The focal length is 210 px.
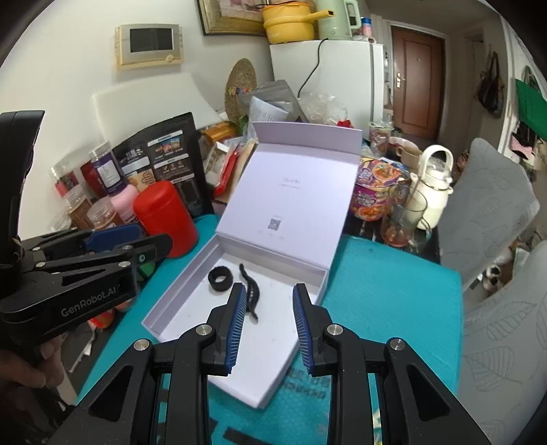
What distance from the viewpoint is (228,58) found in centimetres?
61.0

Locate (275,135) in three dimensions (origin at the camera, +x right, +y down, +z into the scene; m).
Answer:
(0.014, -0.202, 0.400)

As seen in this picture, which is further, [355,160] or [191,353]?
[355,160]

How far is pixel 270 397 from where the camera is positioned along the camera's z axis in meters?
0.225

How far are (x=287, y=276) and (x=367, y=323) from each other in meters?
0.162

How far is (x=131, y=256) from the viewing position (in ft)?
0.354

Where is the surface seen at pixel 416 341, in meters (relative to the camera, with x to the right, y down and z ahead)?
(0.230, 0.168, 0.238)

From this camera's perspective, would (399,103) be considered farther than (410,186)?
Yes

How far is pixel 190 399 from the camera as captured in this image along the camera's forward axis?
42 mm

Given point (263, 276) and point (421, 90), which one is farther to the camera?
point (421, 90)

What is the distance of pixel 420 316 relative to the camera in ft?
0.857

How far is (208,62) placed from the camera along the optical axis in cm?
54.7

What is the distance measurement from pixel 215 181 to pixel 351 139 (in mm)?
305

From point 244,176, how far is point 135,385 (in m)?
0.408

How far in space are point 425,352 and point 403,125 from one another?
3.841 metres

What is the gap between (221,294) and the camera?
0.360 metres

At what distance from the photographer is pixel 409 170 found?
56.2 cm
